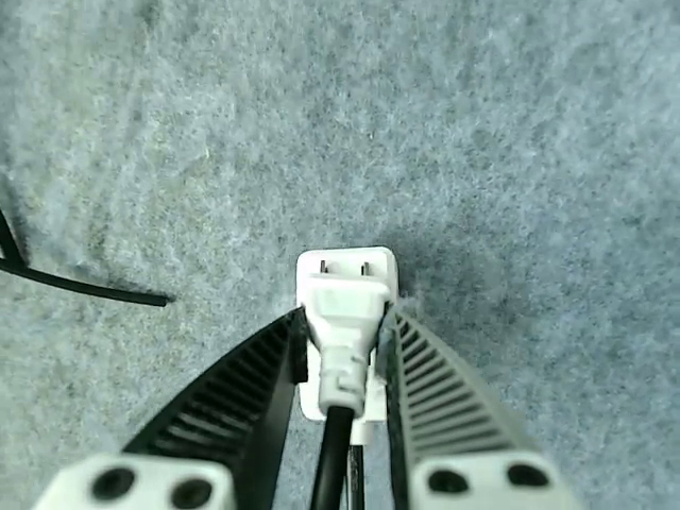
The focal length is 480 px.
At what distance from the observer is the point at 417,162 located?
14.5cm

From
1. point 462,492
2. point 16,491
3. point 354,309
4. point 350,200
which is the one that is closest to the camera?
point 462,492

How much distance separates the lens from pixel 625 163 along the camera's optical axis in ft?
0.457

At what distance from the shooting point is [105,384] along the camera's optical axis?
18.4 centimetres

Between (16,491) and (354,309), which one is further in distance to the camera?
(16,491)

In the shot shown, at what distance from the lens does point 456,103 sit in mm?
139

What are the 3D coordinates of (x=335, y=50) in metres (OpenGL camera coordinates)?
(-0.001, 0.059, -0.138)

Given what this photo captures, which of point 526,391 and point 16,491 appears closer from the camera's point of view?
point 526,391

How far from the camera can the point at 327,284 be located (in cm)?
13.0

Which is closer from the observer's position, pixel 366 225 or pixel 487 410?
pixel 487 410

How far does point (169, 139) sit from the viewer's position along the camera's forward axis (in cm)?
15.1

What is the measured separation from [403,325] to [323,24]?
0.284ft

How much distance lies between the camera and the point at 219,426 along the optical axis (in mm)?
89

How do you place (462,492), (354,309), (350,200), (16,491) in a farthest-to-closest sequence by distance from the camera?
(16,491) → (350,200) → (354,309) → (462,492)

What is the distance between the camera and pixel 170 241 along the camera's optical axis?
16.2 centimetres

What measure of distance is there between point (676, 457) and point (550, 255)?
0.295 feet

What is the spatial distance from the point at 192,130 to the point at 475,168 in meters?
0.088

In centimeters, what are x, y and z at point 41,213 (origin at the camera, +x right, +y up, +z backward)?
(-10.2, 1.4, -16.4)

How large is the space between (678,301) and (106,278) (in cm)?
18.9

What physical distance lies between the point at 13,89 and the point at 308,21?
0.097 m

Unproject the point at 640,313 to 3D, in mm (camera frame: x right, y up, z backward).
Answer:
(95, -19, -153)

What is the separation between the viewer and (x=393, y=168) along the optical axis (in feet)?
0.481

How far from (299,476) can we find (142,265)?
100 millimetres
